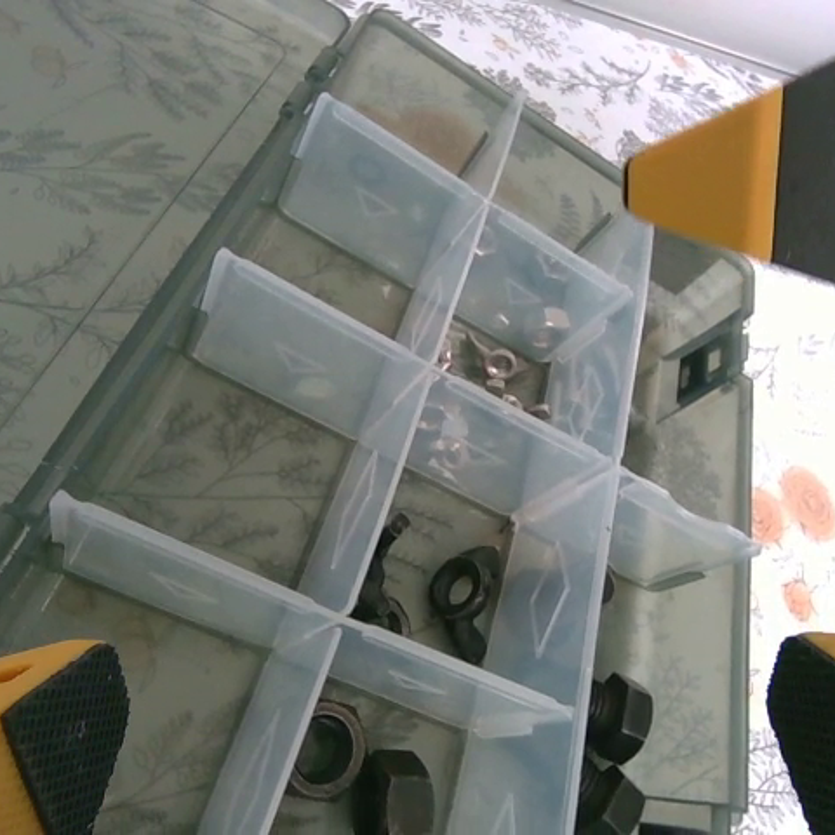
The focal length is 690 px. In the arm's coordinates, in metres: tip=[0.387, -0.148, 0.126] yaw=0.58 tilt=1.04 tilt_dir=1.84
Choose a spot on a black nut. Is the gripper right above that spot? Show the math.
Black nut: pixel (392, 799)
Spot straight below the gripper: (320, 719)
Error right in the image ≈ 0.030 m
Error up in the image ≈ -0.013 m
Image right, in the arm's axes = (cos(yaw), sin(yaw)) = (cos(0.58), sin(0.58)) = (0.836, 0.548)
Image up, in the arm's axes = (-sin(yaw), cos(yaw)) = (-0.548, 0.836)
Move = error right × image right + error up × image up = 0.030 × (0.836, 0.548) + (-0.013) × (-0.548, 0.836) = (0.032, 0.006) m
New position = tip + move = (0.387, -0.148) + (0.032, 0.006) = (0.419, -0.142) m
Distance to move = √(0.032² + 0.006²) = 0.033 m
Lined up (within 0.02 m)? 0.033 ≥ 0.02, so no
